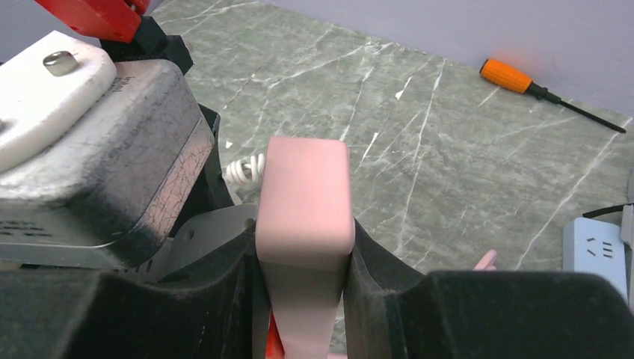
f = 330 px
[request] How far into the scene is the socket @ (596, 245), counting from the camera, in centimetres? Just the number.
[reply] 32.2
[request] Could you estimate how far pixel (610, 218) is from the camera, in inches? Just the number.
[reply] 13.8
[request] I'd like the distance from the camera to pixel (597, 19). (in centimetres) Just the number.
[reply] 34.6
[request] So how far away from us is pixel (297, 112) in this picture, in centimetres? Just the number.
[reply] 47.2
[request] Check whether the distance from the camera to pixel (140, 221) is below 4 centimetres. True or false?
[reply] False.
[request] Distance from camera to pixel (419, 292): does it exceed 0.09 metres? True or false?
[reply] False.
